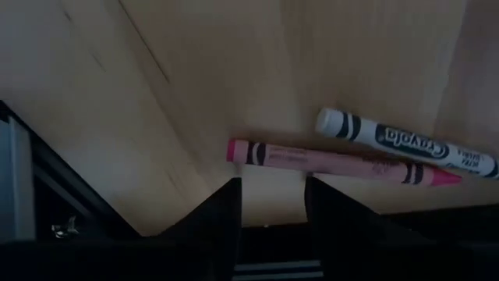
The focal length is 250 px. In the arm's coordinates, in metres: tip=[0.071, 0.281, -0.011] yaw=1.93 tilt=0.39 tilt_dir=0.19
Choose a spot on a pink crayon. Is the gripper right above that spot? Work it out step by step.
Pink crayon: at (334, 159)
Going straight down, the gripper lands at: (276, 184)
Error right in the picture ≈ 0.020 m
Error up in the picture ≈ 0.021 m
Picture right, in the arm's axes = (cos(yaw), sin(yaw)) = (cos(1.93), sin(1.93)) = (-0.352, 0.936)
Picture up, in the arm's axes = (-sin(yaw), cos(yaw)) = (-0.936, -0.352)
Move = error right × picture right + error up × picture up = 0.020 × (-0.352, 0.936) + 0.021 × (-0.936, -0.352) = (-0.027, 0.011) m
Target = tip + move = (0.071, 0.281) + (-0.027, 0.011) = (0.044, 0.292) m
Distance to move = √((-0.027)² + 0.011²) = 0.029 m
Lined up (within 0.02 m)? 0.029 ≥ 0.02, so no
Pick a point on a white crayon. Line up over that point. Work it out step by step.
White crayon: at (406, 144)
Going straight down, the gripper lands at: (276, 184)
Error right in the picture ≈ 0.042 m
Error up in the picture ≈ 0.030 m
Picture right, in the arm's axes = (cos(yaw), sin(yaw)) = (cos(1.93), sin(1.93)) = (-0.352, 0.936)
Picture up, in the arm's axes = (-sin(yaw), cos(yaw)) = (-0.936, -0.352)
Move = error right × picture right + error up × picture up = 0.042 × (-0.352, 0.936) + 0.030 × (-0.936, -0.352) = (-0.043, 0.029) m
Target = tip + move = (0.071, 0.281) + (-0.043, 0.029) = (0.028, 0.310) m
Distance to move = √((-0.043)² + 0.029²) = 0.052 m
Already lined up (within 0.02 m)? 0.052 ≥ 0.02, so no
